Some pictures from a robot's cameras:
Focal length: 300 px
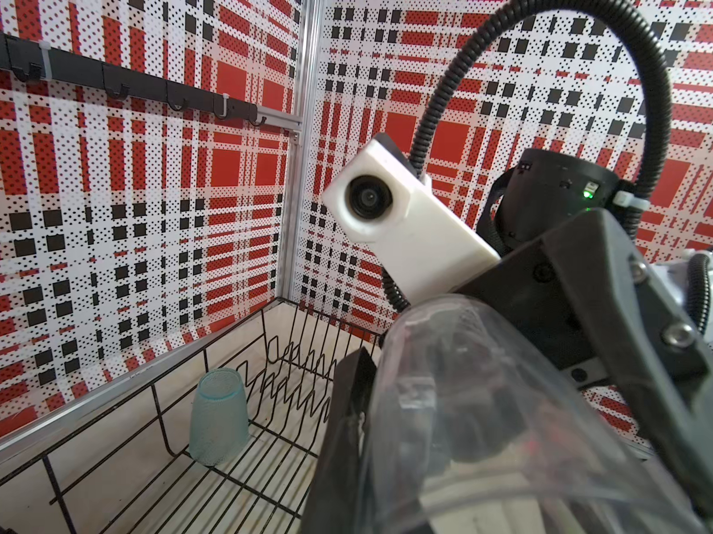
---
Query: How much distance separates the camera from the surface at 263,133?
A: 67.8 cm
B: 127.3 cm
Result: A
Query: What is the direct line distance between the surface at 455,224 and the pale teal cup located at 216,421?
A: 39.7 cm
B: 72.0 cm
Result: A
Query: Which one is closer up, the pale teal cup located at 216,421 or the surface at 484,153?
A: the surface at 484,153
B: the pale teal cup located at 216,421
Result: B
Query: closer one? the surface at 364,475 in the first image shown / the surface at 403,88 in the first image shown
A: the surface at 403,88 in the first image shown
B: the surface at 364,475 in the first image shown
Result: B
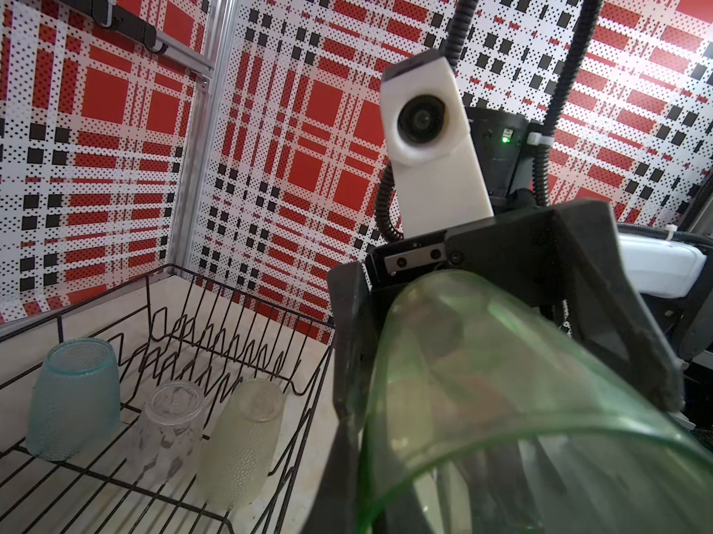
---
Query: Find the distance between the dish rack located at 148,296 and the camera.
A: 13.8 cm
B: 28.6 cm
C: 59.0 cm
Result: C
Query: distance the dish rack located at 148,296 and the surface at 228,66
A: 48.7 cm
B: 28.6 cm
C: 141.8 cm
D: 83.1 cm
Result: A
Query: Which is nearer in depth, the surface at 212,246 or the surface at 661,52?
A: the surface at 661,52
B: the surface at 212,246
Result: A
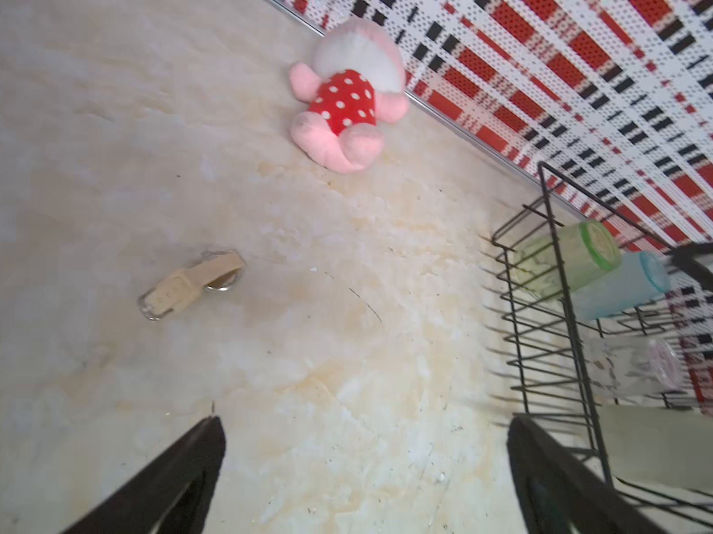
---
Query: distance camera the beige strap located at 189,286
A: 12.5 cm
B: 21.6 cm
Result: B
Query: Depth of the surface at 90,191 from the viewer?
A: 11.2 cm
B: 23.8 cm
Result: B
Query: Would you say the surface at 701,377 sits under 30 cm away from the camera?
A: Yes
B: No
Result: B
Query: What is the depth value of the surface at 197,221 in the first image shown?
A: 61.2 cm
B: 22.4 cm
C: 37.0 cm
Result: A
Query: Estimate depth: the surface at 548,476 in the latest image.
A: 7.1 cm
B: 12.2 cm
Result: A
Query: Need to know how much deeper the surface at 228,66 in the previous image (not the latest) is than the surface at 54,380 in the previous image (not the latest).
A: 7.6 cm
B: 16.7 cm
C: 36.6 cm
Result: C
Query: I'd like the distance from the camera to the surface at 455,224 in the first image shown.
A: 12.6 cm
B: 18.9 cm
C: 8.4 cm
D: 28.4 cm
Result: A
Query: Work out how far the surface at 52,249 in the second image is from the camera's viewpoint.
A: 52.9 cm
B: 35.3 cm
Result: A
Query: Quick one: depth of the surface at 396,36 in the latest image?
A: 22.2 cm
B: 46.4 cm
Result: B
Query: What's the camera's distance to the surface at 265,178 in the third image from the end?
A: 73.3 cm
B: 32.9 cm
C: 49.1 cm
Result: A
